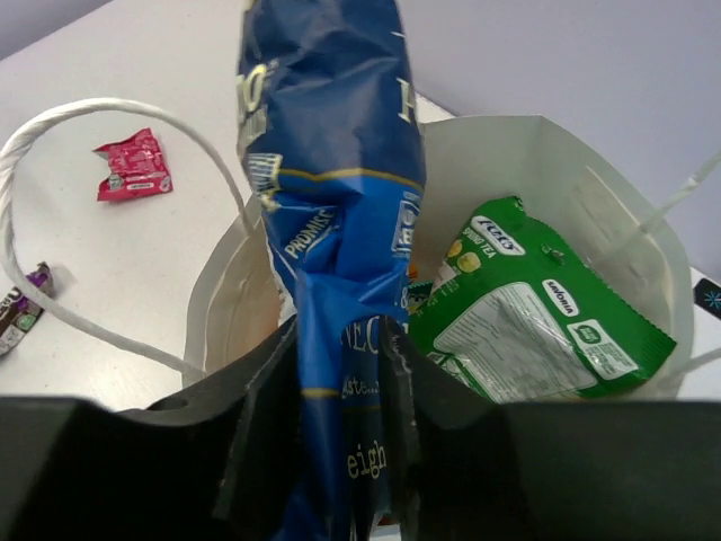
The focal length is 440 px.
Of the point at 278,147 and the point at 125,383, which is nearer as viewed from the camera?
the point at 278,147

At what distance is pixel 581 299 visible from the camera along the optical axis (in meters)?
0.203

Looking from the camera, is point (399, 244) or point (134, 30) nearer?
point (399, 244)

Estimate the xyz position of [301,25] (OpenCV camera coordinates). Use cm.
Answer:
(-1.6, -6.8, 11.8)

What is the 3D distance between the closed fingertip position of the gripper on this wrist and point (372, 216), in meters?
0.046

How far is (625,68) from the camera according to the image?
39.2 centimetres

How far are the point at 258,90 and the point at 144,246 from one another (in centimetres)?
46.6

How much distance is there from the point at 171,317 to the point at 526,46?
1.545ft

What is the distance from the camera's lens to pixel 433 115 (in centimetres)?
59.0

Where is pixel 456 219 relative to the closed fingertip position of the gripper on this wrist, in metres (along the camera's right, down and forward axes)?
(0.073, -0.057, 0.156)

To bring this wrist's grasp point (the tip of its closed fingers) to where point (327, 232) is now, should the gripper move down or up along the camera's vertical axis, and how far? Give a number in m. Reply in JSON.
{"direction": "up", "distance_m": 0.028}

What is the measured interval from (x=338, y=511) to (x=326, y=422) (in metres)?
0.022

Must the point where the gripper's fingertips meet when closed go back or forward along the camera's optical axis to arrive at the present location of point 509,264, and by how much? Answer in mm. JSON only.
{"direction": "forward", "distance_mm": 79}

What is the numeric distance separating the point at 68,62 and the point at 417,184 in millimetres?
828

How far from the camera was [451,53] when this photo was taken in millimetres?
532

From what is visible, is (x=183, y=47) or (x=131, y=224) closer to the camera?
(x=131, y=224)

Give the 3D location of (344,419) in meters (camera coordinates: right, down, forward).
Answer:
(-0.004, 0.036, 0.112)

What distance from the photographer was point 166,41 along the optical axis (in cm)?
71.6

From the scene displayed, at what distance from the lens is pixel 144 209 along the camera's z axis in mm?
552

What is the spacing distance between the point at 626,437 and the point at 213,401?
65mm

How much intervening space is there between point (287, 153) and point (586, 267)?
0.166 metres

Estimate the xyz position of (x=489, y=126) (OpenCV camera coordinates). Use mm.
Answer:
(72, -84, 247)

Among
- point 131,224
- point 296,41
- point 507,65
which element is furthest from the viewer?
point 131,224

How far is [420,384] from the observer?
8.9cm

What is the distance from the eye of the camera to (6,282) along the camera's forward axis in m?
0.516

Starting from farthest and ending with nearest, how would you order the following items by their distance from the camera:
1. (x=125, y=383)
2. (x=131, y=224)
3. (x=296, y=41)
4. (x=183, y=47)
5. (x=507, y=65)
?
(x=183, y=47), (x=131, y=224), (x=507, y=65), (x=125, y=383), (x=296, y=41)

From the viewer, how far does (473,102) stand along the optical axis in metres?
0.556
